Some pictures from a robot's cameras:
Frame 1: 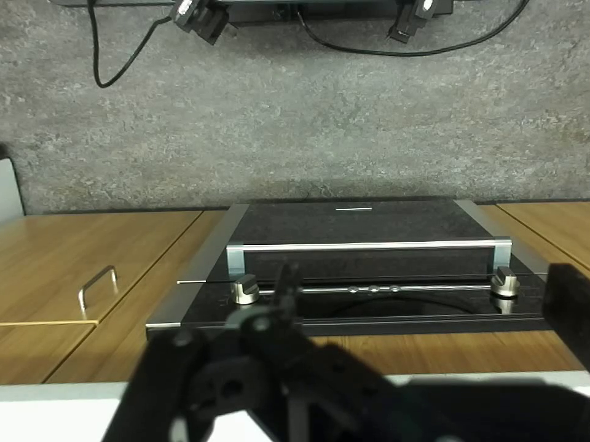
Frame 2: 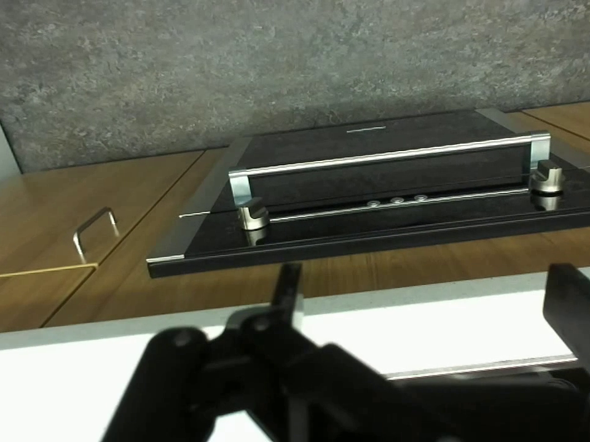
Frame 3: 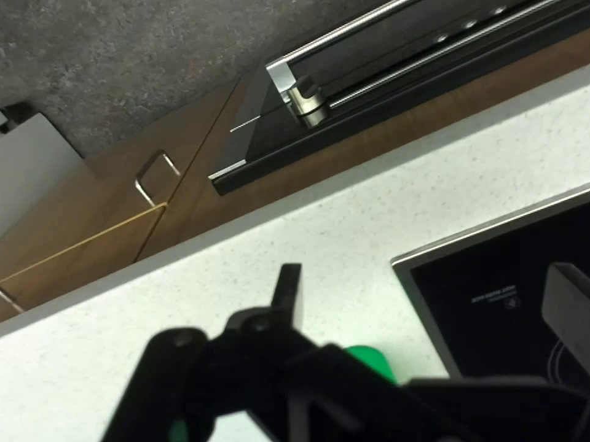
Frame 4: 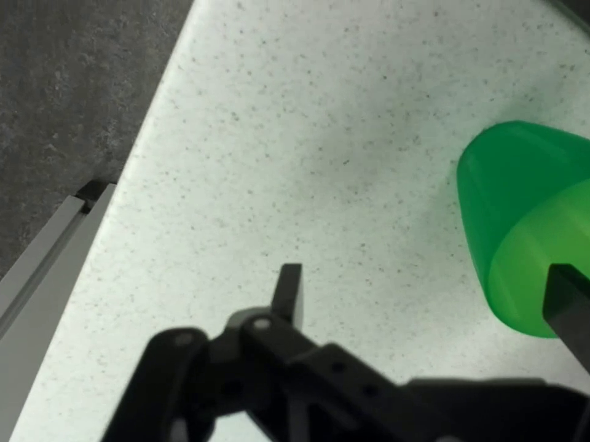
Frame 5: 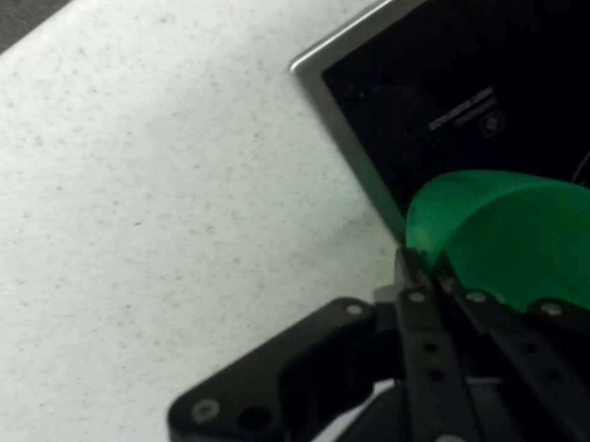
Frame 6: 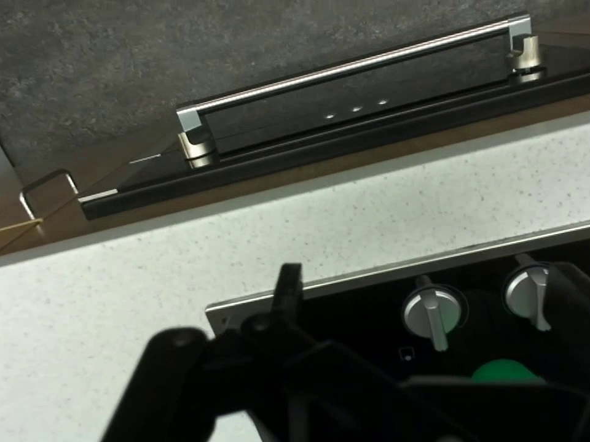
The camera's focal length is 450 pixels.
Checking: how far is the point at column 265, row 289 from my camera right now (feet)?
about 1.1 feet

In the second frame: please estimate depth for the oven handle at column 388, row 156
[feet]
about 2.1 feet

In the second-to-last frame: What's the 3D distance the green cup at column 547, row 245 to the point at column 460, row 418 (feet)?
about 0.5 feet

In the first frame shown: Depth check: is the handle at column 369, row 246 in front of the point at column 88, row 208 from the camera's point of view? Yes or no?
yes

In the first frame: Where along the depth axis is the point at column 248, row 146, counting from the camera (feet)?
about 4.2 feet

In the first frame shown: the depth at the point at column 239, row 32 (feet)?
about 3.9 feet

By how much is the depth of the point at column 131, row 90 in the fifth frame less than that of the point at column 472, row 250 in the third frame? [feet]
0.4 feet

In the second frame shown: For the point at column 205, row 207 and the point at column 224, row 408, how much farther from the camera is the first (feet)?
about 1.8 feet

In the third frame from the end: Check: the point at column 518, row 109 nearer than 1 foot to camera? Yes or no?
yes

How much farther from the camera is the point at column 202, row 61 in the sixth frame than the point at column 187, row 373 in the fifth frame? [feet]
2.9 feet

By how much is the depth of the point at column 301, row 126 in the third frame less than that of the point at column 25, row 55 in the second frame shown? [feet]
2.5 feet

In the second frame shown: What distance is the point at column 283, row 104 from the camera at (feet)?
about 3.9 feet

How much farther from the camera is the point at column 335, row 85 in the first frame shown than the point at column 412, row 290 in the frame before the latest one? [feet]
3.5 feet

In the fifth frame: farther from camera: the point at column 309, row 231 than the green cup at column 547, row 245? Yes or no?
yes

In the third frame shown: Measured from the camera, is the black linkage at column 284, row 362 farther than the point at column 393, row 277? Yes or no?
no

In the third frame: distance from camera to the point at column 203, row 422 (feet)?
about 0.4 feet

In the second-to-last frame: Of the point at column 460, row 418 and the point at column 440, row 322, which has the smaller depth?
the point at column 460, row 418

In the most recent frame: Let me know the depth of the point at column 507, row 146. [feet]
about 0.9 feet

